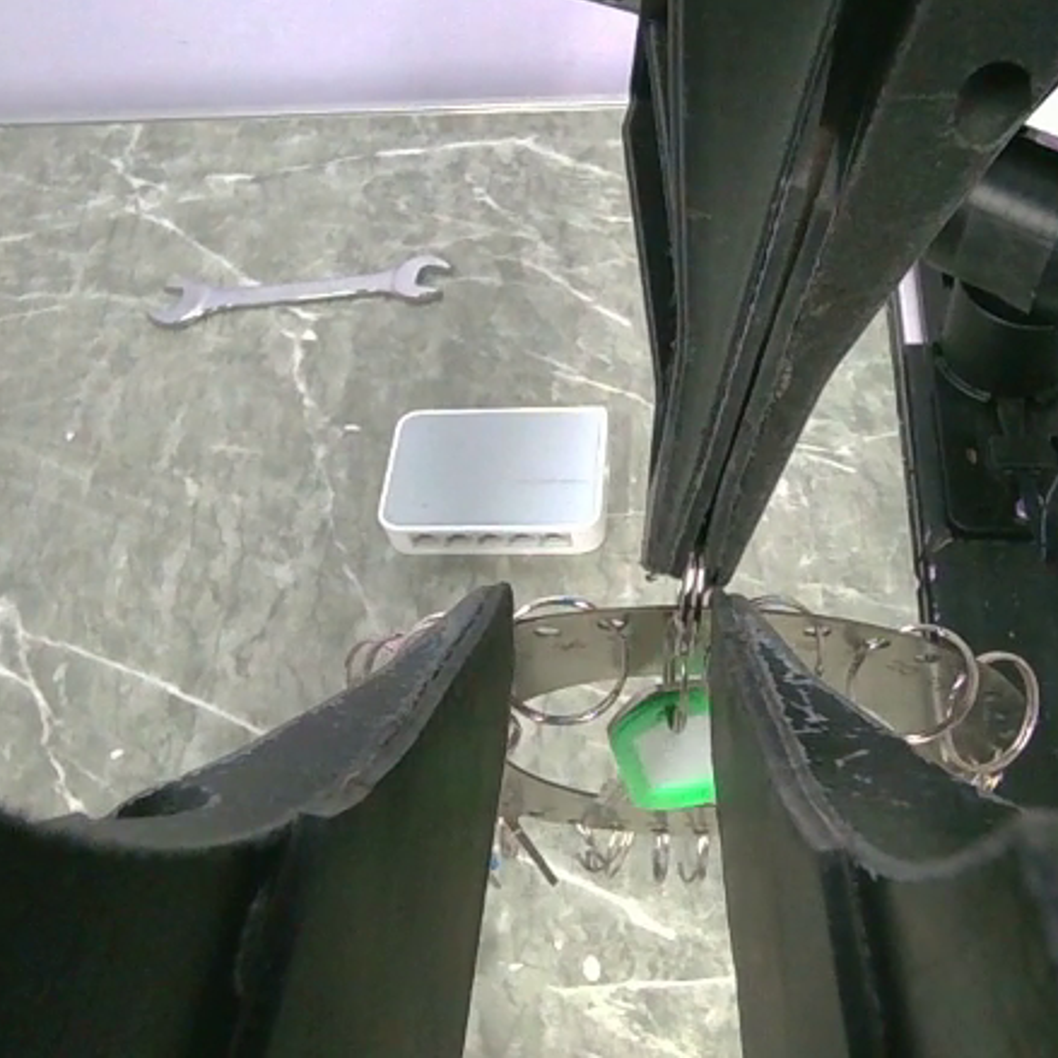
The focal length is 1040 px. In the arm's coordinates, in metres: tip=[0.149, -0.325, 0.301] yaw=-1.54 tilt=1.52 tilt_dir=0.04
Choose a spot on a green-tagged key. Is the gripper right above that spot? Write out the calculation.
Green-tagged key: pixel (666, 757)
Going straight down, the gripper lands at: (633, 707)
Error right in the picture ≈ 0.005 m
Error up in the picture ≈ -0.007 m
Picture right, in the arm's axes = (cos(yaw), sin(yaw)) = (cos(-1.54), sin(-1.54)) = (0.031, -1.000)
Picture up, in the arm's axes = (-sin(yaw), cos(yaw)) = (1.000, 0.031)
Move = error right * picture right + error up * picture up = 0.005 * (0.031, -1.000) + (-0.007) * (1.000, 0.031) = (-0.007, -0.005) m
New position = tip + move = (0.149, -0.325) + (-0.007, -0.005) = (0.142, -0.330) m
Length of the move = sqrt((-0.007)^2 + (-0.005)^2) = 0.009 m
Lined up (within 0.02 m)? 0.009 < 0.02, so yes
